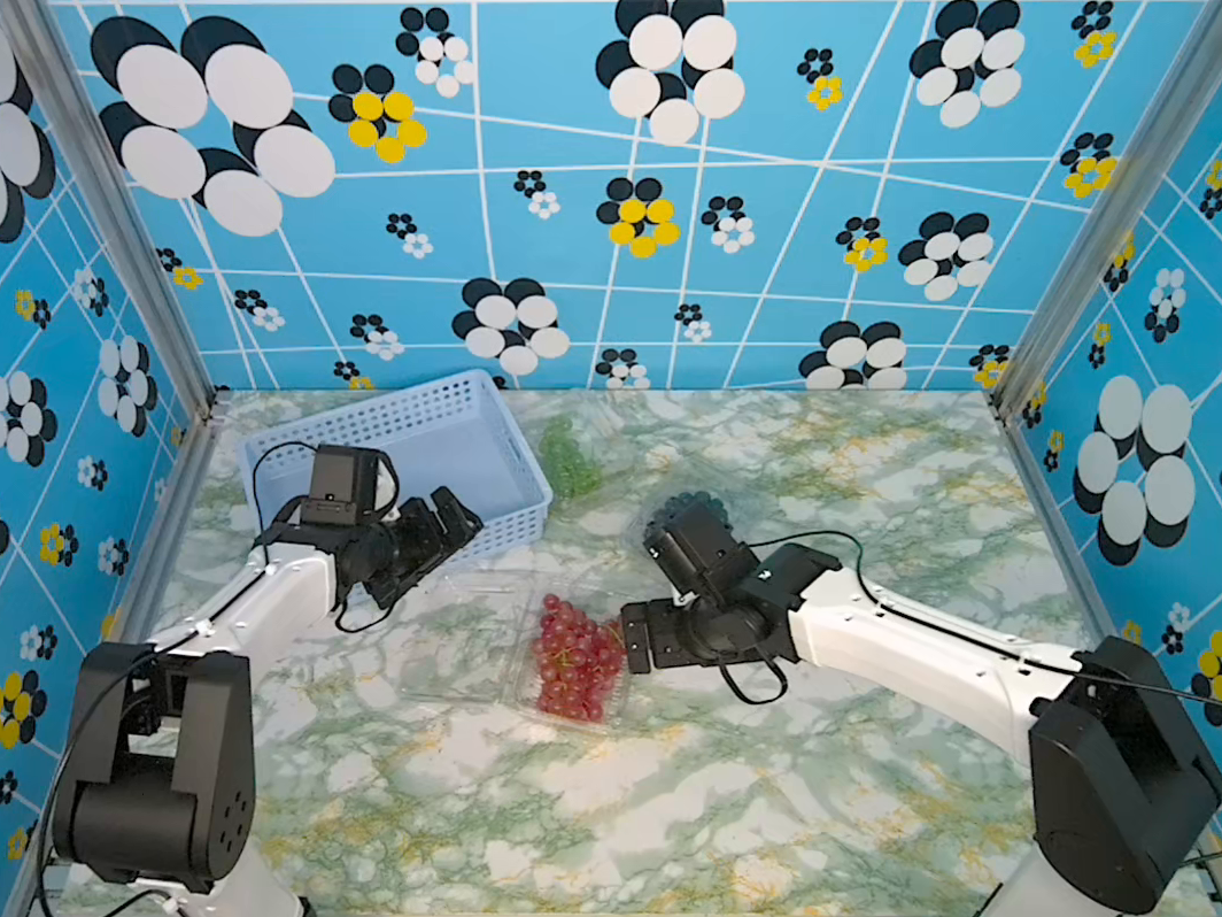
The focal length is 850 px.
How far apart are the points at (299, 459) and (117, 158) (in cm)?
41.3
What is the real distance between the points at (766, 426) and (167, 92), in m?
0.851
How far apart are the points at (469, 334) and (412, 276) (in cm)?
13.5
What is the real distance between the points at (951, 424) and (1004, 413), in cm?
11.1
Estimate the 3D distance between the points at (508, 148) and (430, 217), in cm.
13.7
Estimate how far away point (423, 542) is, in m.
0.840
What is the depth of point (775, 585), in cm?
63.1
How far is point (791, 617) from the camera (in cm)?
60.7
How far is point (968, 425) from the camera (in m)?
1.200
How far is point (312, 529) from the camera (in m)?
0.700
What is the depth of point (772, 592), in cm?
62.6
